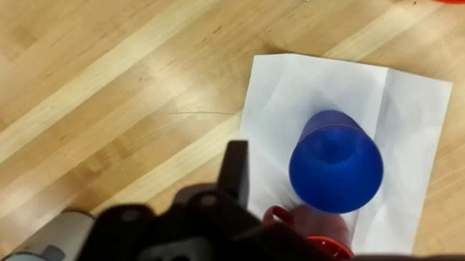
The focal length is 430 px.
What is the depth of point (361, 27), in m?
0.44
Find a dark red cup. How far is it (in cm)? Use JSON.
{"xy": [317, 226], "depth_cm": 43.7}
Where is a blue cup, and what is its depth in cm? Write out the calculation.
Location: (335, 169)
Opposite edges: (316, 208), (358, 125)
Span in the image = √((358 - 316)² + (208 - 125)²) = 93 px
Real span ≈ 7.9 cm
Depth = focal length · real span / span in the image = 430 · 7.9 / 93 = 36.5 cm
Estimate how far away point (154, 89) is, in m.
0.47
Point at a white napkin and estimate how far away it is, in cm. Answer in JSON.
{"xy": [410, 133], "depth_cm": 44.8}
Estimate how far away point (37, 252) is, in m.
0.44
